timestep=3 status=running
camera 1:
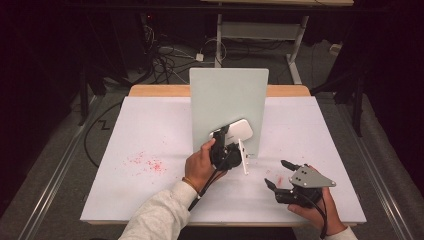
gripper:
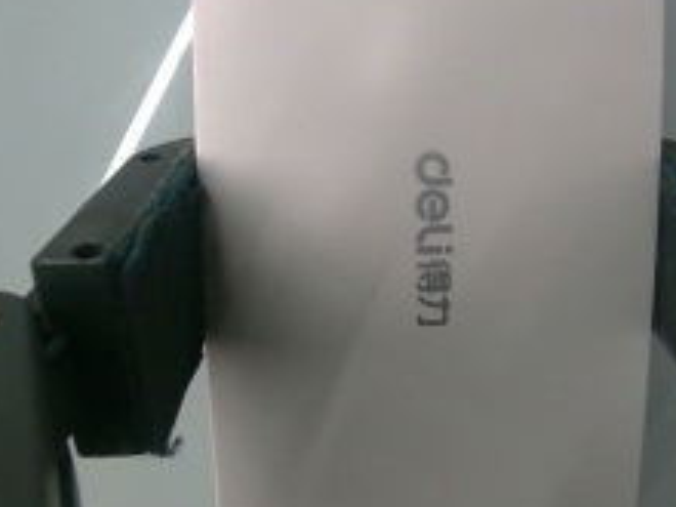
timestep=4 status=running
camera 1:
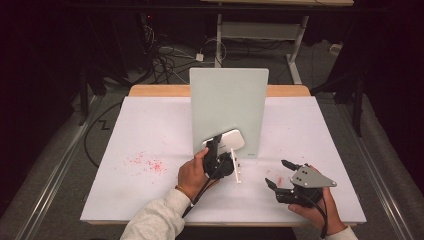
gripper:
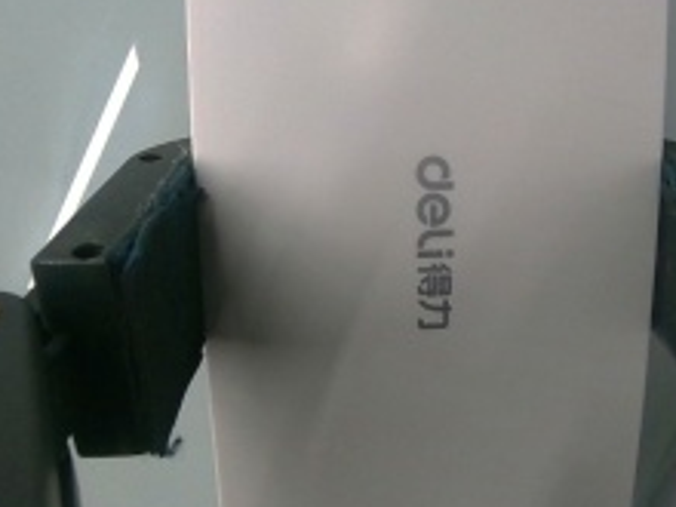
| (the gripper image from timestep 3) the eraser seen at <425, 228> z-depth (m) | 0.09 |
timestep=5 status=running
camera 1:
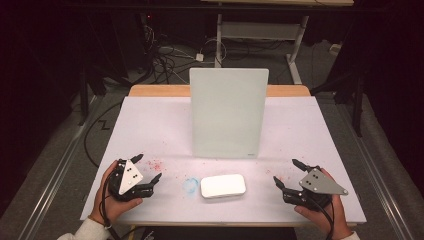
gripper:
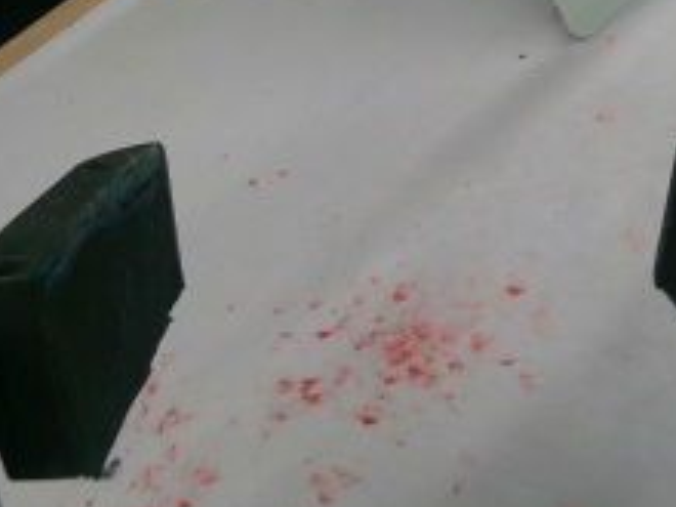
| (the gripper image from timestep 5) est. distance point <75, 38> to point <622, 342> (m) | 0.35 |
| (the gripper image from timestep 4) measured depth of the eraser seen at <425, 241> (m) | 0.09 |
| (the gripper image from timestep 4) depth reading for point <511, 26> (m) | 0.08 |
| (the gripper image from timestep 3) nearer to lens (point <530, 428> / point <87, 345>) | point <87, 345> |
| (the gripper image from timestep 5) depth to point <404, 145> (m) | 0.23 |
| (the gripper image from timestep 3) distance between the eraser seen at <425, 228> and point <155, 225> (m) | 0.03 |
